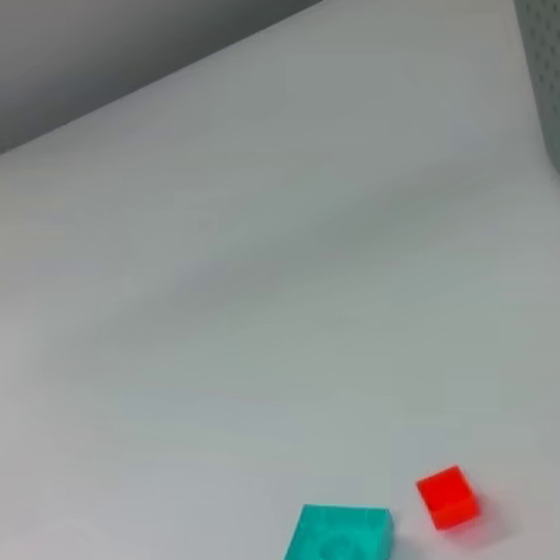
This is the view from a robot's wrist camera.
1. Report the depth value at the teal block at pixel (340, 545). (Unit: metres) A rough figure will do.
0.33 m
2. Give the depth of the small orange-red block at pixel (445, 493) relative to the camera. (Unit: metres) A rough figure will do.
0.33 m
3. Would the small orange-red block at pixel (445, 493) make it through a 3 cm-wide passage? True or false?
True
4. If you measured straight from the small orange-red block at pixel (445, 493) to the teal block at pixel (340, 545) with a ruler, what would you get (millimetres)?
38 mm
